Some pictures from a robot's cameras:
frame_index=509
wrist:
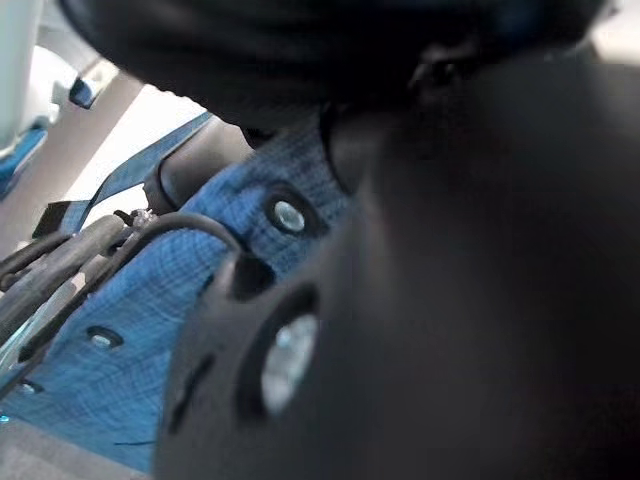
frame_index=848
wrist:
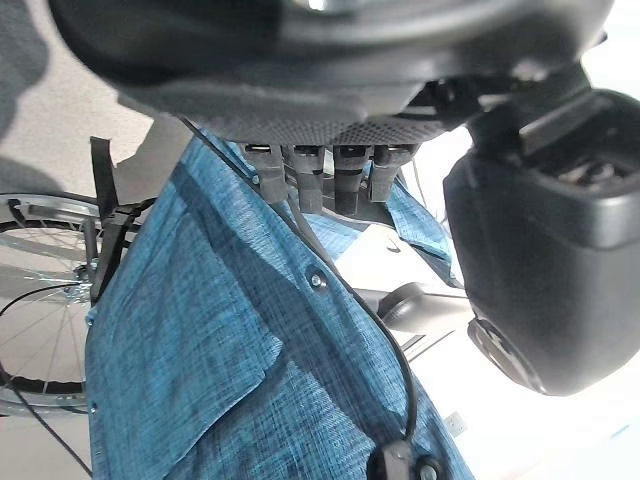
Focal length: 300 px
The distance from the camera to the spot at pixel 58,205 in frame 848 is 613 mm.
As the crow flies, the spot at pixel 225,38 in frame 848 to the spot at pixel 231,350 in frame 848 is 239 mm.
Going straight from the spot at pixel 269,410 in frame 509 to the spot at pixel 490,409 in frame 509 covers 34 mm.
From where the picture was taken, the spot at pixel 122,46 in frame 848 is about 48 mm away.
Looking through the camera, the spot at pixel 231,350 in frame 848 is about 247 mm away.
